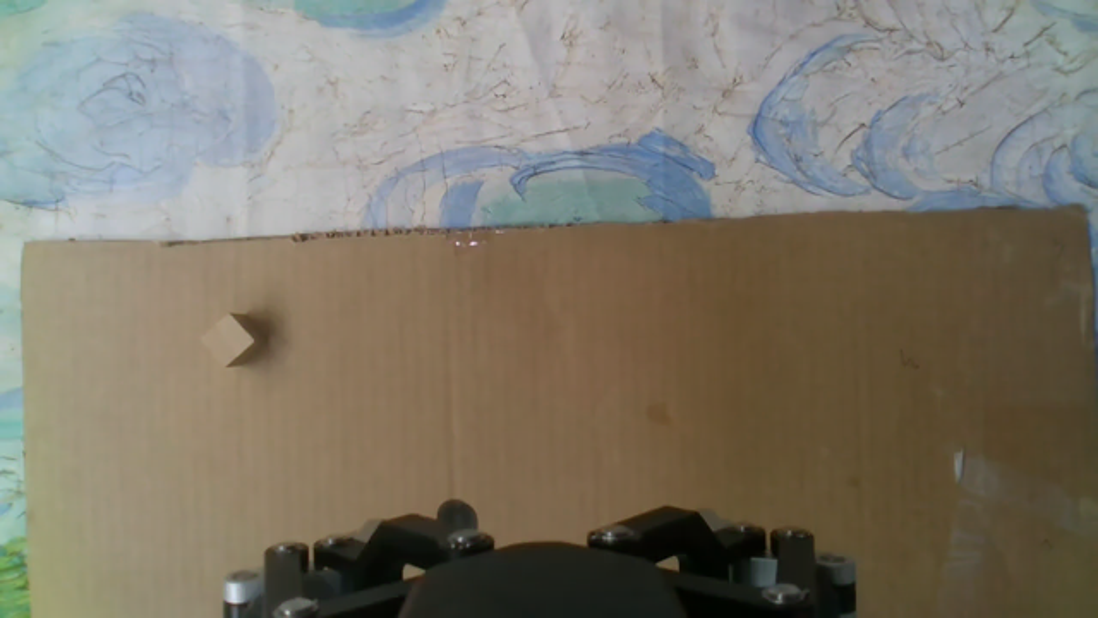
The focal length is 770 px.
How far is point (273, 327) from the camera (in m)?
0.418
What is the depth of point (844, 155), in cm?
42.7
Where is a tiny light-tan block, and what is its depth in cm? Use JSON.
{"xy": [230, 342], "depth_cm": 40.0}
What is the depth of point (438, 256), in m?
0.420
